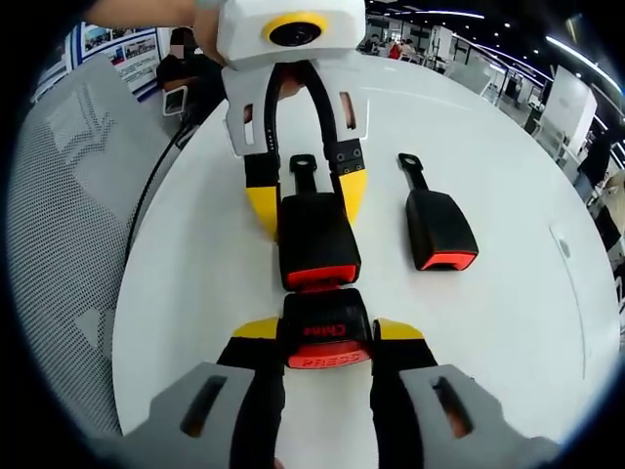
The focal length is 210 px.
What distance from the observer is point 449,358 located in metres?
0.110

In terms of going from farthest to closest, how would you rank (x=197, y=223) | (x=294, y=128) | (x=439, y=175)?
1. (x=294, y=128)
2. (x=439, y=175)
3. (x=197, y=223)

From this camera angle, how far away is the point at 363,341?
0.326ft

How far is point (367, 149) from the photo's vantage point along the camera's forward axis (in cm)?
24.7

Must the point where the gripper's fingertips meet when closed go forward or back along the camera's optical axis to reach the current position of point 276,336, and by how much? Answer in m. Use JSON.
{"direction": "back", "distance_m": 0.037}

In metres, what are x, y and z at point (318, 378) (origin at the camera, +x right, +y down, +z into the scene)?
(0.000, 0.091, 0.107)

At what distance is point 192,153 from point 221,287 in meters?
0.221

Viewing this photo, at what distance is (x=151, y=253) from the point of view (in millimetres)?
151

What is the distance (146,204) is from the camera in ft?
0.617

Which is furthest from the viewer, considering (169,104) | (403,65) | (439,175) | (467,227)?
(169,104)

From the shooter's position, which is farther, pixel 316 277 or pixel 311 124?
pixel 311 124

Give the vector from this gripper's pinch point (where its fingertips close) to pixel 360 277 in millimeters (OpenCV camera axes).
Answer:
(27, -29, 24)

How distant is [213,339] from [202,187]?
0.164m

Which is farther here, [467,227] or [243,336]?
[467,227]

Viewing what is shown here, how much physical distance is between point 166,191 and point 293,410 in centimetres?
25.9

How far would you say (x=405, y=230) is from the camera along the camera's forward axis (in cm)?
17.5

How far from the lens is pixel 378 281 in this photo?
0.147m

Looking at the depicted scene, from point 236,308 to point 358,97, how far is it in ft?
0.553

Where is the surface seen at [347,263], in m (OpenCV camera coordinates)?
(0.017, 0.018, 0.122)

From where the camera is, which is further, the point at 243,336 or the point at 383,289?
the point at 383,289

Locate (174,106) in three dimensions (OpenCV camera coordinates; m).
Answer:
(-1.245, -1.092, 1.203)

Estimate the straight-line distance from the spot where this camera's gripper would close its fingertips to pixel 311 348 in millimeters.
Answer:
29

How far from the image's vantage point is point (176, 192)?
199mm

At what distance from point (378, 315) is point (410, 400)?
91 millimetres

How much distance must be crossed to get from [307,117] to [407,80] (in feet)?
1.671

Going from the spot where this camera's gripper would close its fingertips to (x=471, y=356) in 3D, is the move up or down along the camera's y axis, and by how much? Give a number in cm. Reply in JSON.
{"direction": "down", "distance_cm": 3.5}

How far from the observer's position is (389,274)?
5.95 inches
